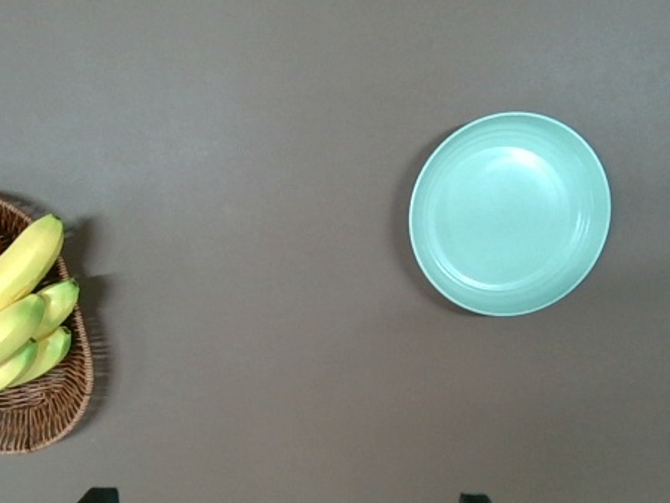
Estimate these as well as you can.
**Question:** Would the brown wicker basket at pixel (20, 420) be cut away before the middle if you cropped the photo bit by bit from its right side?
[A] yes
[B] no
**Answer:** B

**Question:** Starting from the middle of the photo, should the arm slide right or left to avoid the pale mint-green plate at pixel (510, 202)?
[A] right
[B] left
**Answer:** B

